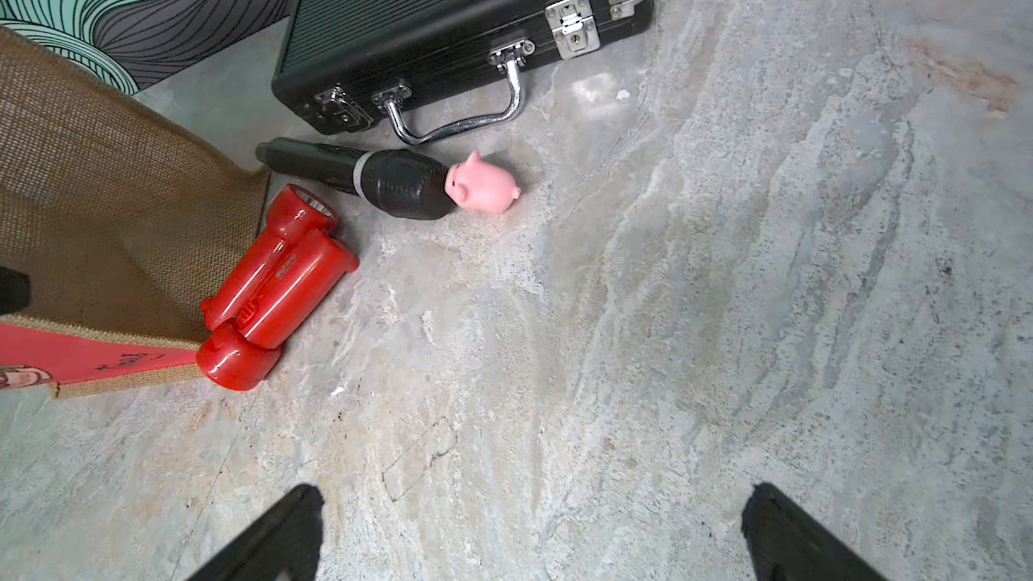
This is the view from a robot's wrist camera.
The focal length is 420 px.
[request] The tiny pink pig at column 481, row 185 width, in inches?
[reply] That'd be about 1.6 inches.
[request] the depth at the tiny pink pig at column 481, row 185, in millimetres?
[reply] Estimated at 272 millimetres.
